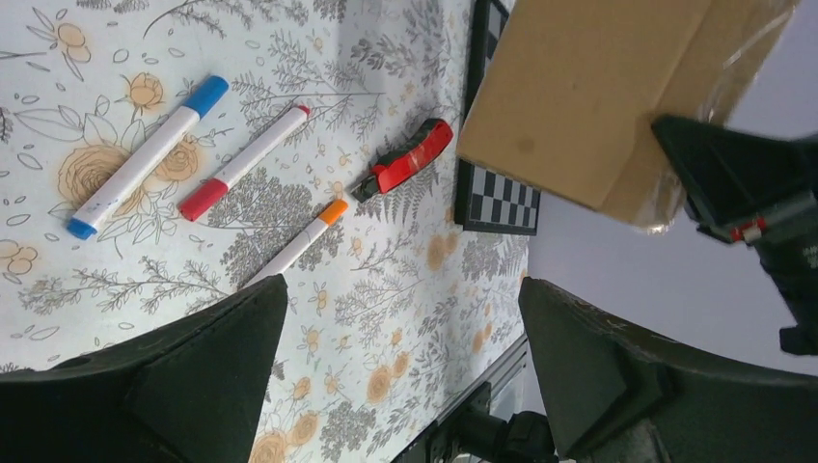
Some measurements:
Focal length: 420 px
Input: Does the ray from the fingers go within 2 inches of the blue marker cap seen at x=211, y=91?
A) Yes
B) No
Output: B
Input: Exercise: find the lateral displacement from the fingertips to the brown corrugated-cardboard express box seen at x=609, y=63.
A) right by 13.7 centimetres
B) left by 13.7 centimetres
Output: A
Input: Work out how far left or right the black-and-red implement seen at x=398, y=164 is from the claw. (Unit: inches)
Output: left by 0.4 inches
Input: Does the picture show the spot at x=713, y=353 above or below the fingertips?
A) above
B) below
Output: B
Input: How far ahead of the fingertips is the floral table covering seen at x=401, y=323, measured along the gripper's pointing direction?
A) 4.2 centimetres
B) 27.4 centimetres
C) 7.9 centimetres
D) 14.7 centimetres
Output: D
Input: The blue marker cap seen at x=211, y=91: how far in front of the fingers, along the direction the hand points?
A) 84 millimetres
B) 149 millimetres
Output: B
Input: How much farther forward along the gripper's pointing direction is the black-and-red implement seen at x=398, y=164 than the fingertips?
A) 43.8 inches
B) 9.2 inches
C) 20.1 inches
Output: B
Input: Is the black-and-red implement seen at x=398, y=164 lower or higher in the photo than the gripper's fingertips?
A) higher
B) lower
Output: A
